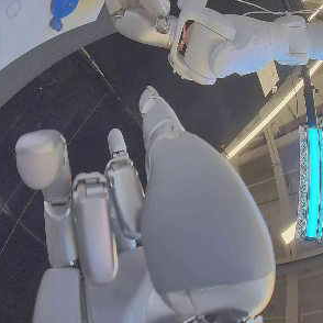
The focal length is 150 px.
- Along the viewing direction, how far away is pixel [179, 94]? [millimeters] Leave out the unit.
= 1048
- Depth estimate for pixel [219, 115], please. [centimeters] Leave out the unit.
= 115.4
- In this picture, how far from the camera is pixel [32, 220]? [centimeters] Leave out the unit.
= 55.2
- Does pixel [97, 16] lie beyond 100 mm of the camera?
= yep
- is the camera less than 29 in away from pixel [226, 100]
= nope
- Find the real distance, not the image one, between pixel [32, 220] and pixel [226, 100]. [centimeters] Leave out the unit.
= 144.4
